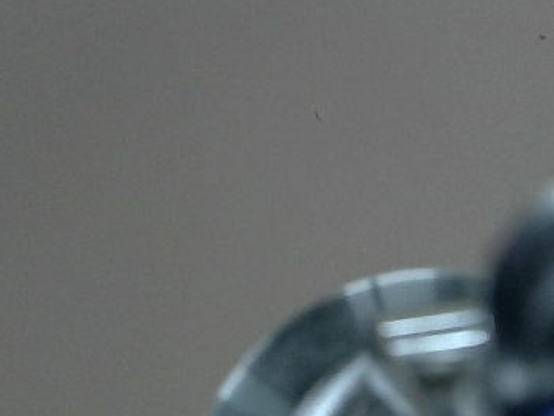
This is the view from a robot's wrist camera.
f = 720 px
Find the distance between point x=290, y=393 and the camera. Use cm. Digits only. 23
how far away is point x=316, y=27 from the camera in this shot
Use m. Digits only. 0.30
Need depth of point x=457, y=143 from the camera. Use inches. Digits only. 10
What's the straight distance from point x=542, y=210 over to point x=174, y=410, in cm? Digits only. 14
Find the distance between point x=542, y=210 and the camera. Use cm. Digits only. 25
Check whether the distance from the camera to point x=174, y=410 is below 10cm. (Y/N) N
